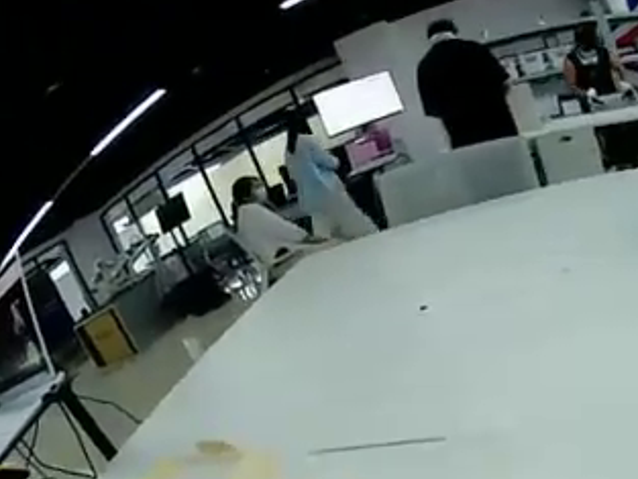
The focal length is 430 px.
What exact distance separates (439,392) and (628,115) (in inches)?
112.50

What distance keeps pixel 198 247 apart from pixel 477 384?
476.0cm

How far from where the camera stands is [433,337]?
0.505 meters

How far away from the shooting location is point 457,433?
321 mm

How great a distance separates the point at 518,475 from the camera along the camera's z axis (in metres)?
0.245

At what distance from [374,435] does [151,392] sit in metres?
2.969

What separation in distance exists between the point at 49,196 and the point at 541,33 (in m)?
5.762

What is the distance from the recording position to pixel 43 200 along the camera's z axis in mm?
4684

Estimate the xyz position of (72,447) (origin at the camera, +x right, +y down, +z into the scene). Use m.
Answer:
(-1.955, 1.400, 2.597)

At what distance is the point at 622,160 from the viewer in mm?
2692

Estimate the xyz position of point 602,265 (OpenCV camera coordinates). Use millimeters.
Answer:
(377, 18, 487)

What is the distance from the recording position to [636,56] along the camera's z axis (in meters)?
3.155

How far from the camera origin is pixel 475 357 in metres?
0.420

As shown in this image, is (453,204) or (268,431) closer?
(268,431)

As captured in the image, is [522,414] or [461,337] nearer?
[522,414]

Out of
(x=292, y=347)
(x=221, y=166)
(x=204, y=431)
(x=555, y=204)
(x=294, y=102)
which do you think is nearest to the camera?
(x=204, y=431)

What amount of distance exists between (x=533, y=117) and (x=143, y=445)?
2757 millimetres

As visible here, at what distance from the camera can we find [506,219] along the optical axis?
87.2 cm

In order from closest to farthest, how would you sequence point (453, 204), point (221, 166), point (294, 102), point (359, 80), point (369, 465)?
point (369, 465), point (453, 204), point (359, 80), point (294, 102), point (221, 166)

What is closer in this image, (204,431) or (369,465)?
(369,465)

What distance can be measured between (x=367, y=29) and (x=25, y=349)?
14.195 ft

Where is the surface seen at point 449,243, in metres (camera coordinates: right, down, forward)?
(0.266, 0.004, 0.858)

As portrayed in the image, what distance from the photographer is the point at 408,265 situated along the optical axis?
0.827 metres
